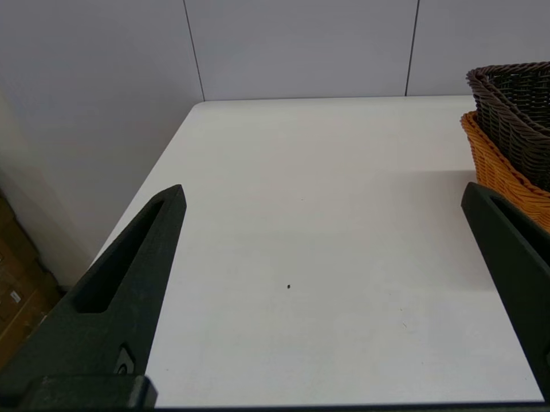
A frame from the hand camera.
1. distance camera the spot at pixel (3, 344)
I need it in metres. Number only.
1.156
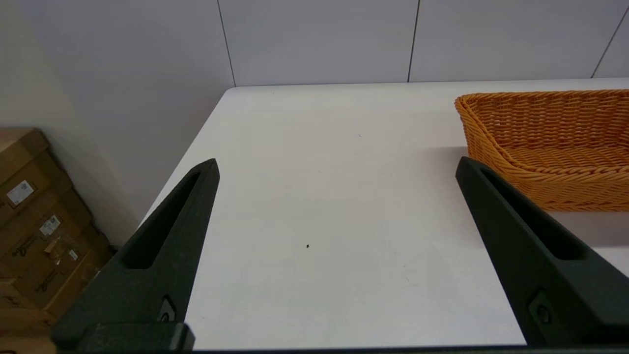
2. distance camera the orange basket at pixel (550, 148)
I need it in metres. Number only.
0.480
